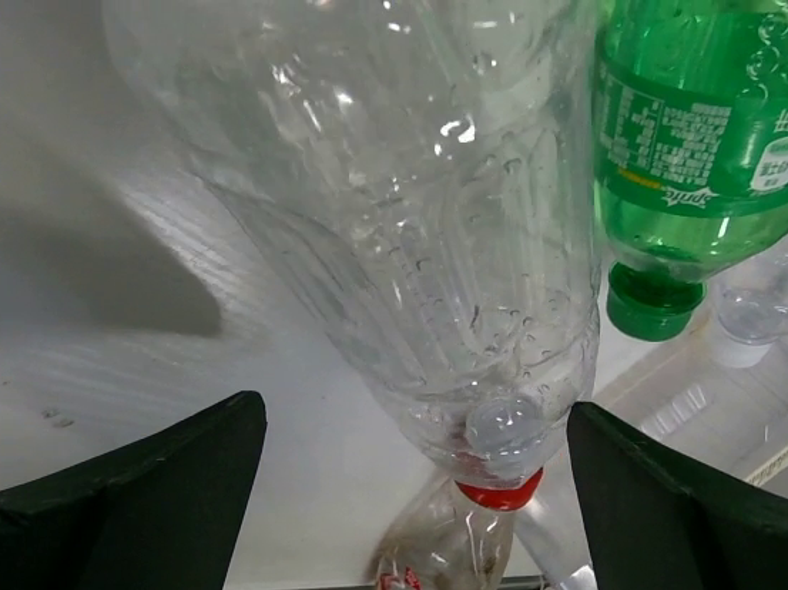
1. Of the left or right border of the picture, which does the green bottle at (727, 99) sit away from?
left
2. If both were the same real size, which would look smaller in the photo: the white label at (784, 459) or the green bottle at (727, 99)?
the white label
